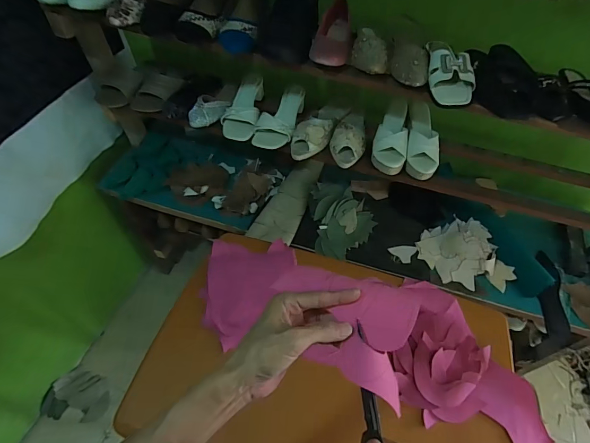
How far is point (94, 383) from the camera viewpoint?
1369 millimetres

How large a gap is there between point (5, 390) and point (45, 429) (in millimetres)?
263

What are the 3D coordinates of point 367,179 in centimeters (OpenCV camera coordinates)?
(24.5, -13.9, 115.4)

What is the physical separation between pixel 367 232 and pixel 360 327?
0.656 meters

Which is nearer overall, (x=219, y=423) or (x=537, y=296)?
(x=219, y=423)

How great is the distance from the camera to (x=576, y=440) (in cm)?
121.3

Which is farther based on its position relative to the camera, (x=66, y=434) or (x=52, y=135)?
(x=66, y=434)

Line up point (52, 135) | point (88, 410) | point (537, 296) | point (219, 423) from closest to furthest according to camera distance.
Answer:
point (219, 423), point (537, 296), point (52, 135), point (88, 410)

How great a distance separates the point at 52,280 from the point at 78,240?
0.451ft

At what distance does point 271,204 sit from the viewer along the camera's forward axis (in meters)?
1.027

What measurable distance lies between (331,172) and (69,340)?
1090 millimetres

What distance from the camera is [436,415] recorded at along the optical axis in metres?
0.670

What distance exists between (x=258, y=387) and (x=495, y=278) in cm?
84.0

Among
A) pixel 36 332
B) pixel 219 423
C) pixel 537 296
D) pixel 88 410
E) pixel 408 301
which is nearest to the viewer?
pixel 219 423

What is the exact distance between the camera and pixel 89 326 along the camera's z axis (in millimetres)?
1388

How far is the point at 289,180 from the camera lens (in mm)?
1050

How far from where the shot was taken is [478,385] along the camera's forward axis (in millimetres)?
701

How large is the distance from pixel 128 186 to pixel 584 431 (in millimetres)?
1787

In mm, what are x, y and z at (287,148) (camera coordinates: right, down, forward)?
(-16, -189, 912)

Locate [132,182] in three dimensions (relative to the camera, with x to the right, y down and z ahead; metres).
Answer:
(-0.487, -0.118, 1.117)

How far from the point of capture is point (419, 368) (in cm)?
71.7

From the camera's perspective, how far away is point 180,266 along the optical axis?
159.3 cm

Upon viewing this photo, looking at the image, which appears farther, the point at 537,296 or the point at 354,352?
the point at 537,296
